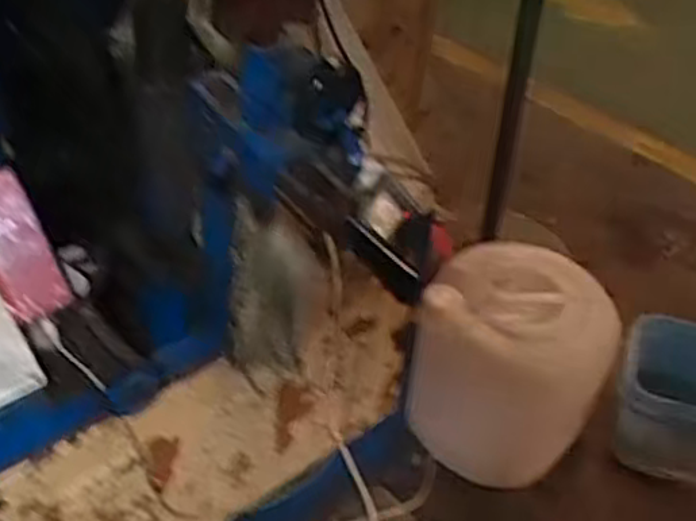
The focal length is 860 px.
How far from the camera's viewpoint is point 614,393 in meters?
1.537

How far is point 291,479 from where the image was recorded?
115.5 cm

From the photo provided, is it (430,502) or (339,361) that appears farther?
(430,502)

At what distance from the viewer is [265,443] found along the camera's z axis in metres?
1.082

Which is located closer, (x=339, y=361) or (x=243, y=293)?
(x=243, y=293)

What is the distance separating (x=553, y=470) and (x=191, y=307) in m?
0.846

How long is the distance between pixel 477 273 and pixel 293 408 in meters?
0.429

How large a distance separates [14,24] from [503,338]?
31.87 inches

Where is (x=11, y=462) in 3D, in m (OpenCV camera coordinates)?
(-0.319, 0.192, 0.811)

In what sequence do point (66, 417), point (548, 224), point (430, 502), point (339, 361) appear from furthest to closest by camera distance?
1. point (548, 224)
2. point (430, 502)
3. point (339, 361)
4. point (66, 417)

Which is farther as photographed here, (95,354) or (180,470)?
(180,470)

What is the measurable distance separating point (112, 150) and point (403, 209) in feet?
1.071

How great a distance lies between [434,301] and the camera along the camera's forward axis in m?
1.344

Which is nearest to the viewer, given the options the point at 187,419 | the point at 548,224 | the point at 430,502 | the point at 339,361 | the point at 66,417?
the point at 66,417

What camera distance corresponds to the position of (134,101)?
81.5 centimetres

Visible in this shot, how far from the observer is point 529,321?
1.364 m

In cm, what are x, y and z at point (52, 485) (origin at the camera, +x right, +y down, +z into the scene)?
(-29.7, 22.6, 85.7)

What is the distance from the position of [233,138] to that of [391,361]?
0.587 m

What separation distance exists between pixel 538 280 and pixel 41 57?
80.8 centimetres

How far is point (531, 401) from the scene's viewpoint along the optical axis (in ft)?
4.652

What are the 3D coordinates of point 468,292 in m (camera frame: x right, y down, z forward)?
(0.190, 0.050, 1.359)

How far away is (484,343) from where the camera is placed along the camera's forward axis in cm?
131.2

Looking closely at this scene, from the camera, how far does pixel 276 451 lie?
3.645ft
